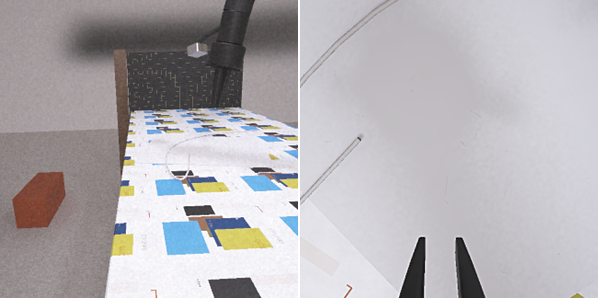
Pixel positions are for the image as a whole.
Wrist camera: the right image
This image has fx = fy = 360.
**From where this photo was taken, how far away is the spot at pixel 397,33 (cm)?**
23.5

